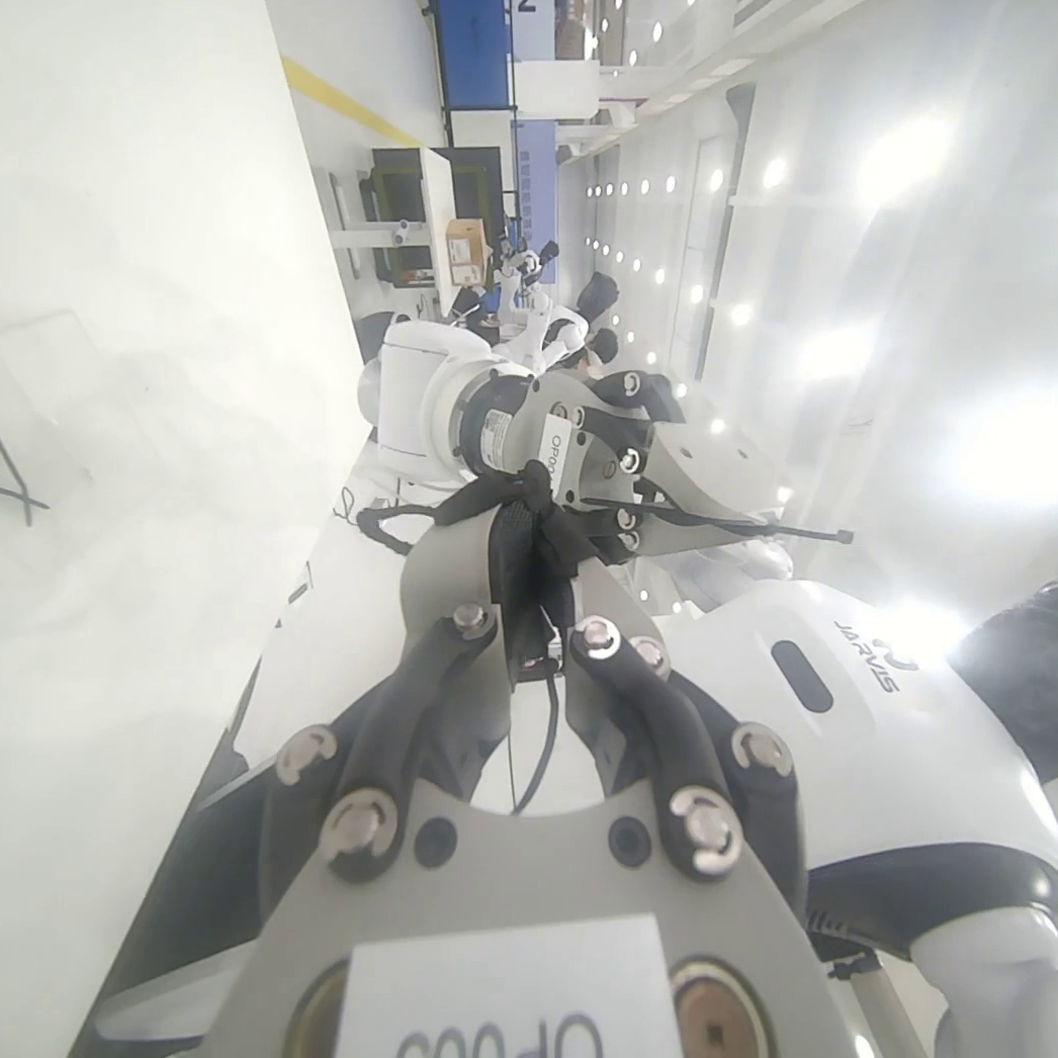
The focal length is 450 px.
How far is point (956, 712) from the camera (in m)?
0.35
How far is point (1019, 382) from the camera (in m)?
2.98
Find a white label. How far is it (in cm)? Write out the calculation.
Pixel: (585, 989)
Opposite edges: (347, 986), (669, 986)
Apparent span = 669 - 347 = 322 px
Actual span ≈ 3.4 cm
Depth = focal length × actual span / apparent span = 450 × 3.4 / 322 = 4.8 cm
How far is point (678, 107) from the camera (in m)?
5.54
